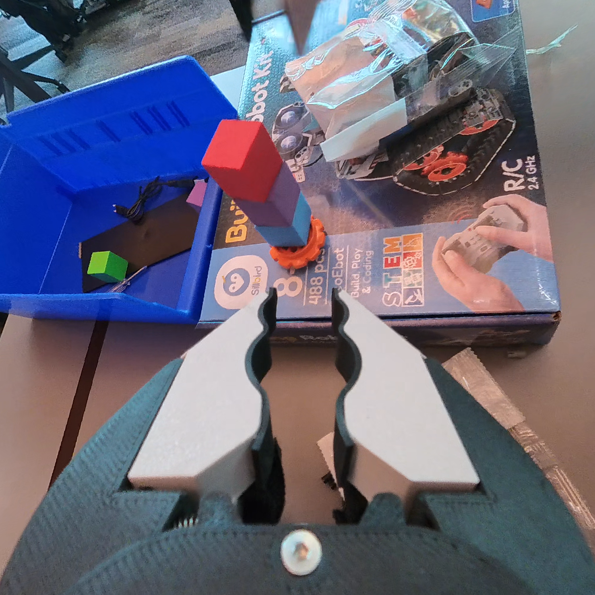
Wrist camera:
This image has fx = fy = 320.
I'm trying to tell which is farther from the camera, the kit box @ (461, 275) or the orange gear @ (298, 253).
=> The orange gear.
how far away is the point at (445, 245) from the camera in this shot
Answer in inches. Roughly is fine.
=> Approx. 8 inches.
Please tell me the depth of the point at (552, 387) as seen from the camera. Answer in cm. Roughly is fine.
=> Approx. 20 centimeters.
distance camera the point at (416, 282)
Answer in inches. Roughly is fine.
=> Approx. 8 inches.
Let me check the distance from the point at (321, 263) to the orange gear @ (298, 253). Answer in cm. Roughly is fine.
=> Approx. 2 centimeters.
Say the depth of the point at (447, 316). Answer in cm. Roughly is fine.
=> Approx. 18 centimeters.
